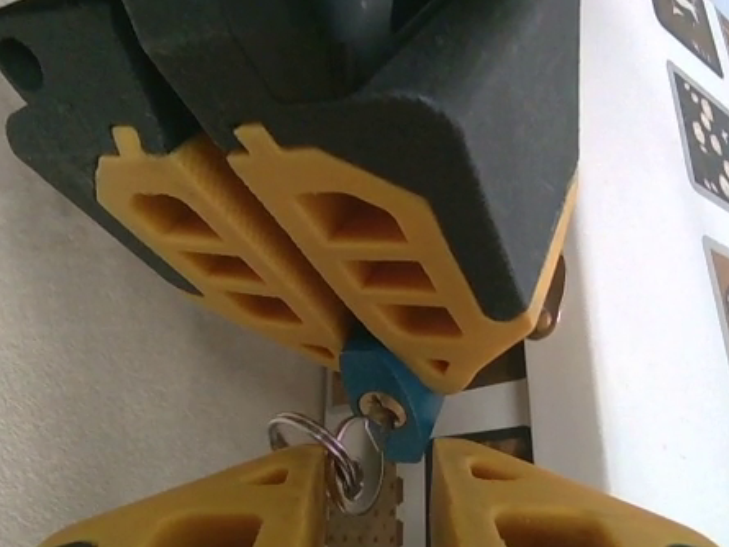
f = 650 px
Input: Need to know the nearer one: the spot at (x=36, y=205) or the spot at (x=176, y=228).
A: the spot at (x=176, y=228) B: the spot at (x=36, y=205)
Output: A
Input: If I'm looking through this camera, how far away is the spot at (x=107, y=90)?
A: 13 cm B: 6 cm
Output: B
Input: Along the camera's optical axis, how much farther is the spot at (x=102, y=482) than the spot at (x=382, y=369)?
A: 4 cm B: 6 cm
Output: A
